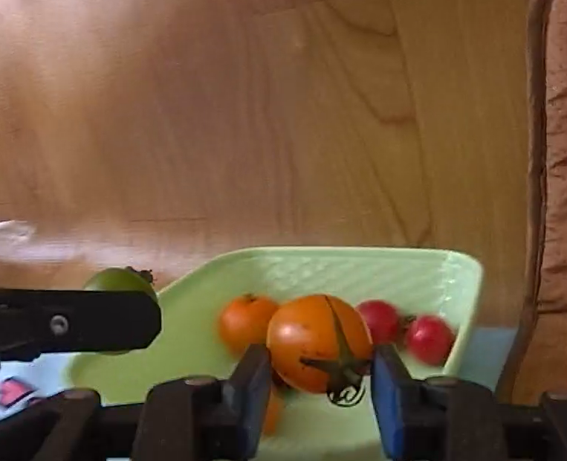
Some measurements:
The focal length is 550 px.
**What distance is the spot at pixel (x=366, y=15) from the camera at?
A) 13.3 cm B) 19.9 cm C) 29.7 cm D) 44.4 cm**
C

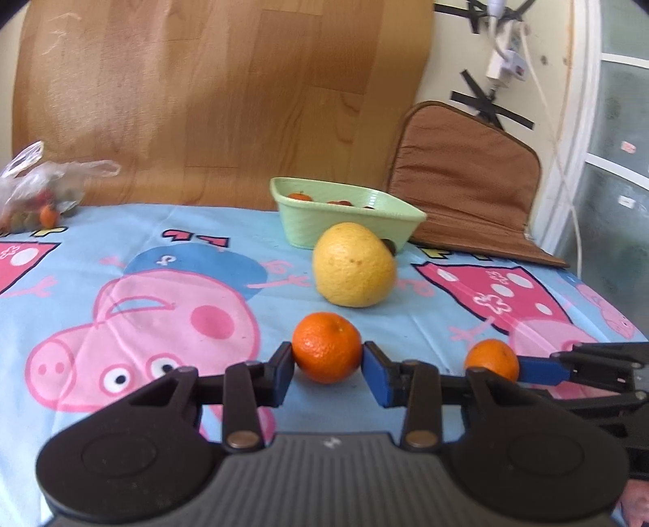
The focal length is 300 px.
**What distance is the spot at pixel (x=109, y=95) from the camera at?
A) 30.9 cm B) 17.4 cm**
A

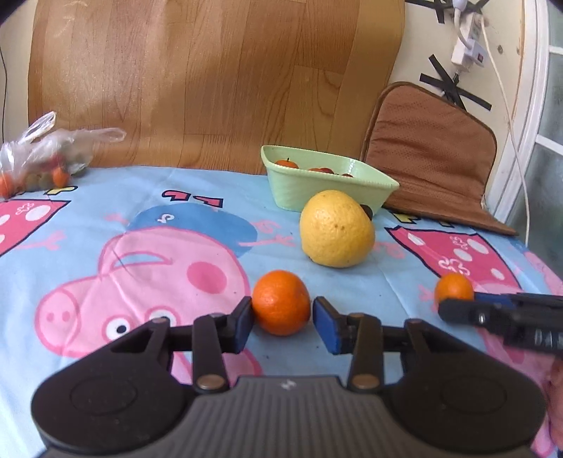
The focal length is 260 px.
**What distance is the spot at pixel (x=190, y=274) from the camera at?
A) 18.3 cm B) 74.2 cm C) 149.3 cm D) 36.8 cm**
A

